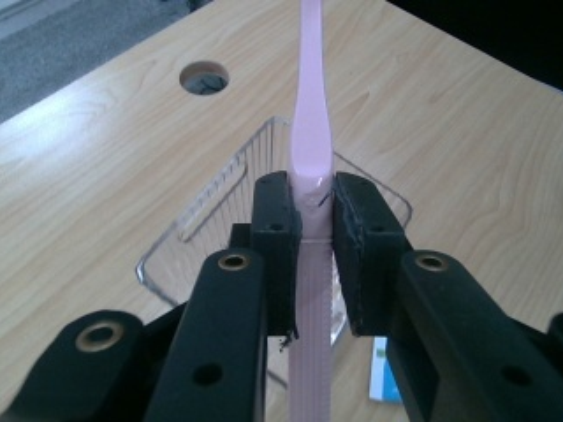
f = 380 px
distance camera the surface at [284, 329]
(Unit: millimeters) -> ~85 mm
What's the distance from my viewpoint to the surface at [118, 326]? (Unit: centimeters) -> ~6.2 cm
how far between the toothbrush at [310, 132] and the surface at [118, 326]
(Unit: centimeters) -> ~6.8 cm
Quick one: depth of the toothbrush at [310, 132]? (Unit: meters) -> ~0.105 m
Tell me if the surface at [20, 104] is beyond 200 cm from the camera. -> no
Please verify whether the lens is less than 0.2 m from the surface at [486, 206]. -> no
